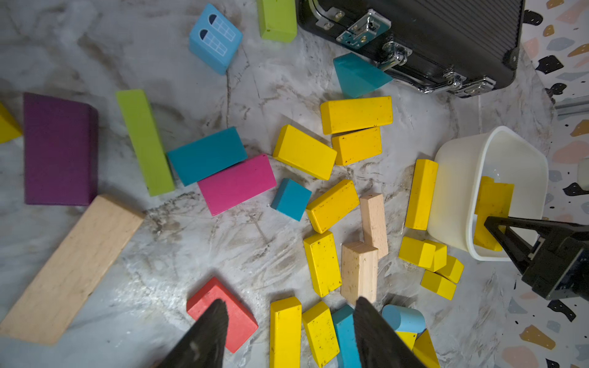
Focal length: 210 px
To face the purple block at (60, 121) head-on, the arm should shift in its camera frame up.
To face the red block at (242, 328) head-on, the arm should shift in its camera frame down.
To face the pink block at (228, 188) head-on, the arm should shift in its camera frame up.
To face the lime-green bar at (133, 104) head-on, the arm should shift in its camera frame up.
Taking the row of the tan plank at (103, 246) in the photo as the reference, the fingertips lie below it.
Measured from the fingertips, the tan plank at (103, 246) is 5.1 in away.
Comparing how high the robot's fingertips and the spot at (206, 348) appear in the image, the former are higher.
